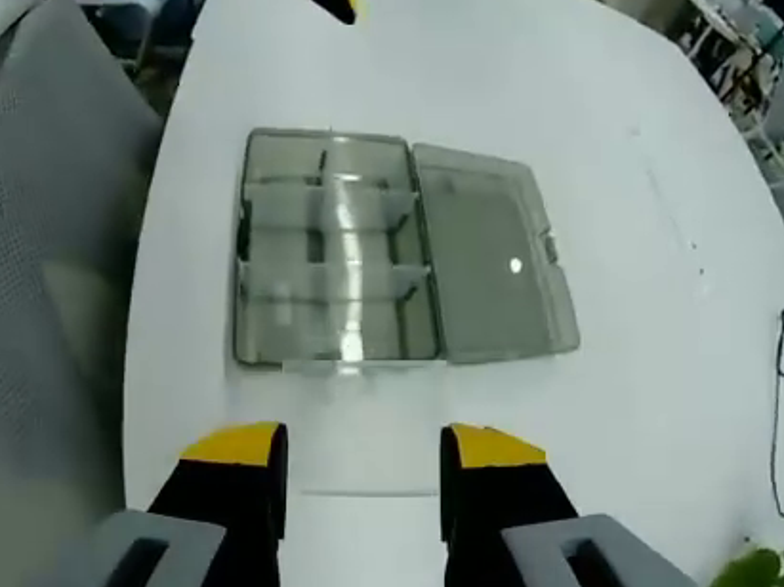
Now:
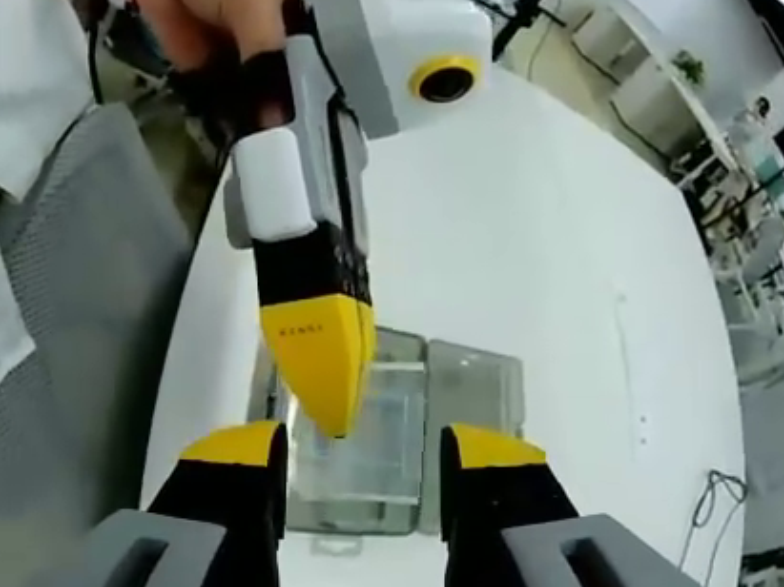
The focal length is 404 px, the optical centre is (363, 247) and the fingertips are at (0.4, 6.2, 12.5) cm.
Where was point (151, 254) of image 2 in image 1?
[118, 130]
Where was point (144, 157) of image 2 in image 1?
[98, 42]
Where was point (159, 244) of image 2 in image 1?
[124, 121]
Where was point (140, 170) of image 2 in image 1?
[96, 52]
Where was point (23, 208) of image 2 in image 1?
out of view
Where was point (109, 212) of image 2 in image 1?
[68, 83]
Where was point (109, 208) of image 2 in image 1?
[67, 80]
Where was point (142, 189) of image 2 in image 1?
[100, 69]
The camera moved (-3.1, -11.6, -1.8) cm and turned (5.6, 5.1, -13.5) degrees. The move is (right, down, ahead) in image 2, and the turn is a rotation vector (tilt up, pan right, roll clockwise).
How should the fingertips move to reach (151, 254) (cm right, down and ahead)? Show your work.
Match in image 1: (118, 130)
Lens distortion: too large to triangulate
Depth by eye ≈ 27.2 cm
Right of the camera ≈ -15.8 cm
Down from the camera ≈ 0.5 cm
From the fingertips = (right, down, depth) − fingertips = (-15.8, 0.5, 27.2) − (0.4, 6.2, 12.5) = (-16.2, -5.7, 14.7) cm
Would closing now pinch that exact spot? no
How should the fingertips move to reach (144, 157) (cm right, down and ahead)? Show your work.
Match in image 1: (98, 42)
Lens distortion: too large to triangulate
Depth by eye ≈ 24.3 cm
Right of the camera ≈ -15.0 cm
Down from the camera ≈ -6.2 cm
From the fingertips = (right, down, depth) − fingertips = (-15.0, -6.2, 24.3) − (0.4, 6.2, 12.5) = (-15.4, -12.4, 11.8) cm
Would closing now pinch that exact spot? no
